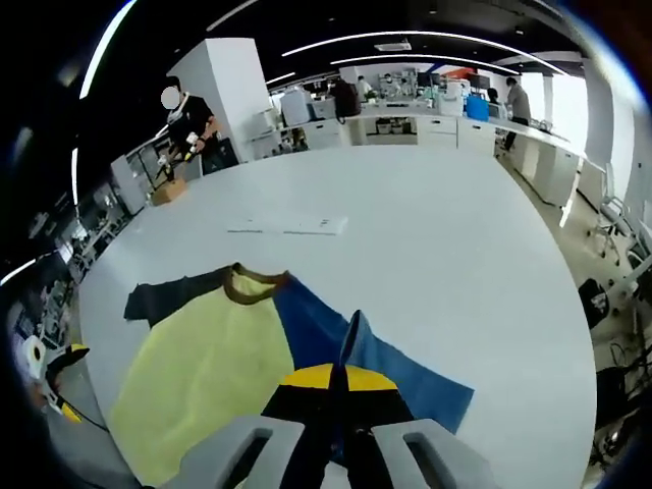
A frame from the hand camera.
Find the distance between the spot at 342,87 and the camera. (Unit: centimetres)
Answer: 158
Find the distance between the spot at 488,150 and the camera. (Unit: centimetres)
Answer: 147
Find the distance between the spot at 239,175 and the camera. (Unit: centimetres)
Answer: 87
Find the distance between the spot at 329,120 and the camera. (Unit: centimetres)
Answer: 180
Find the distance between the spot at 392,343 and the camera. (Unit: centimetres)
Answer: 23
